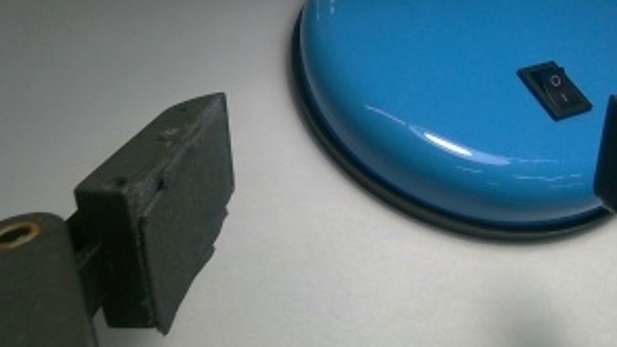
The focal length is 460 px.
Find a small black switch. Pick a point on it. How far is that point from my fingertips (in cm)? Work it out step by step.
Where the fingertips would meet: at (408, 119), depth ≈ 11.2 cm
Small black switch: at (555, 89), depth ≈ 14.7 cm
Forward = object depth − fingertip depth = 14.7 − 11.2 = 3.5 cm
Right of the fingertips ≈ 5.1 cm
Down from the fingertips ≈ -0.9 cm
Total distance = √(forward² + right² + down²) = √(3.5² + 5.1² + (-0.9)²) = 6.3 cm
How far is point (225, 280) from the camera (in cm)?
12.0
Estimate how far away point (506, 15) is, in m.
0.169
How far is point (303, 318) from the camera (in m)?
0.117
